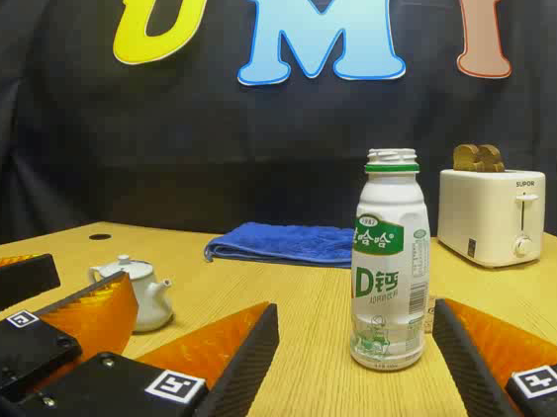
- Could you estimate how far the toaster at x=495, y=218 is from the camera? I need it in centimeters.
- 37.7 centimeters
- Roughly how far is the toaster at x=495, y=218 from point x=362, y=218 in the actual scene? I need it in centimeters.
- 30.4 centimeters
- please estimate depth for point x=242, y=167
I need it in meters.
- 0.673 meters
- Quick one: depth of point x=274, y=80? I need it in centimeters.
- 60.1 centimeters
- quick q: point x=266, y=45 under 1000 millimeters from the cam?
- Yes
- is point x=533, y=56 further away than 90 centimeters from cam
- No
